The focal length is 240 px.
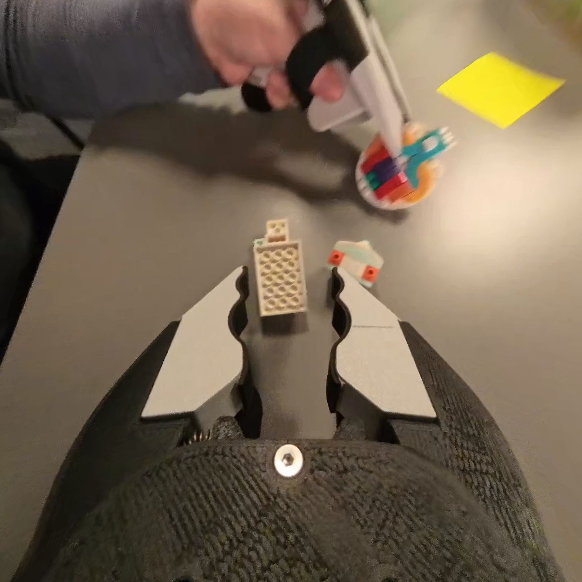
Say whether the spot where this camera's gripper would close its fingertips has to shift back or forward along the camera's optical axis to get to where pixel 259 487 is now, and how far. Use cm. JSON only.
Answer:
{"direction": "back", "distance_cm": 10.7}

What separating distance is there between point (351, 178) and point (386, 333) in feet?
0.56

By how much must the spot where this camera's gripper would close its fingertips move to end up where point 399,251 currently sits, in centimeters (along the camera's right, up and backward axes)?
(8.3, 1.6, -3.3)

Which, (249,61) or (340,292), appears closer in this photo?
(340,292)

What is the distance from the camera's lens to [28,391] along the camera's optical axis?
0.17 meters

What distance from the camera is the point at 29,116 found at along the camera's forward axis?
128.1cm

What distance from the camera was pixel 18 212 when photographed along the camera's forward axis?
28.4 centimetres

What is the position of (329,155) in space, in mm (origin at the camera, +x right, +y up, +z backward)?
(35, 125, -225)

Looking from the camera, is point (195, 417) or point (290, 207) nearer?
point (195, 417)

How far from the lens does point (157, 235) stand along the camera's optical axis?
20.6cm

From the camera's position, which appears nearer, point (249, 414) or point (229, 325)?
point (229, 325)

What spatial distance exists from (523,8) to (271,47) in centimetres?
33.6

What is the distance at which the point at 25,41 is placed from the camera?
0.22 m

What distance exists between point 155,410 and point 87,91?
1.076 feet

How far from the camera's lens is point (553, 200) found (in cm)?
19.3

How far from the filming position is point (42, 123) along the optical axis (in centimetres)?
124.3

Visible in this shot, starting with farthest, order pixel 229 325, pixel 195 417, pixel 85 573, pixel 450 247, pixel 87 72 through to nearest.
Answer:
pixel 87 72
pixel 450 247
pixel 229 325
pixel 195 417
pixel 85 573

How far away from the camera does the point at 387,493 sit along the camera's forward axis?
45 millimetres

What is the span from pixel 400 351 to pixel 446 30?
0.40 m

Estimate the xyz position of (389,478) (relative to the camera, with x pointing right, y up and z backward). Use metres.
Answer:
(0.019, -0.036, -0.047)

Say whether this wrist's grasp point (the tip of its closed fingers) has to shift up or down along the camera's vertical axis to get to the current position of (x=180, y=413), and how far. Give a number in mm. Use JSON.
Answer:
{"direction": "down", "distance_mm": 45}

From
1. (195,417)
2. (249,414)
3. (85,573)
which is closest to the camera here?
(85,573)

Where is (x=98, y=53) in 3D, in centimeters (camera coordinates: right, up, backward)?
(-16.7, 20.6, -21.2)

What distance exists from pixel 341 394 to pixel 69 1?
357mm

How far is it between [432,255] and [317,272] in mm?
87

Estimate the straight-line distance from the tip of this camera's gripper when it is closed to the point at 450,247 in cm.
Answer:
12.7

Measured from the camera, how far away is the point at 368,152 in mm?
195
